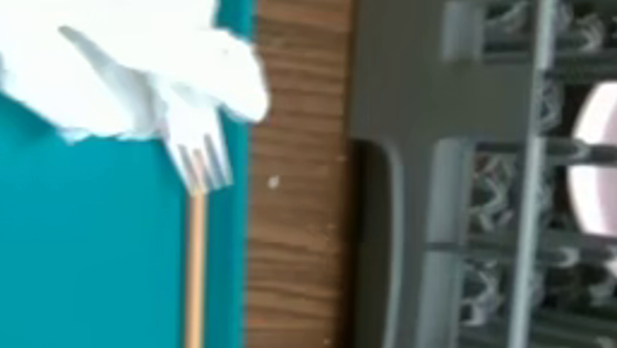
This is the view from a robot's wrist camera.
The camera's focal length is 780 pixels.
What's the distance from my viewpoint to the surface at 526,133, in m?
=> The depth of the surface at 526,133 is 0.333 metres.
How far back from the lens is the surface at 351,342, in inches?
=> In camera coordinates, the surface at 351,342 has a depth of 16.3 inches.
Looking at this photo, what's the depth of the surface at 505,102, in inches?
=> Looking through the camera, the surface at 505,102 is about 13.4 inches away.
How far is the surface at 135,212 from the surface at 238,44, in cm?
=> The direct distance between the surface at 135,212 and the surface at 238,44 works out to 8.0 centimetres.
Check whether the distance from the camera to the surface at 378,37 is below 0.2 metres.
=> no
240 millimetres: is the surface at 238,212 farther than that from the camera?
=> yes
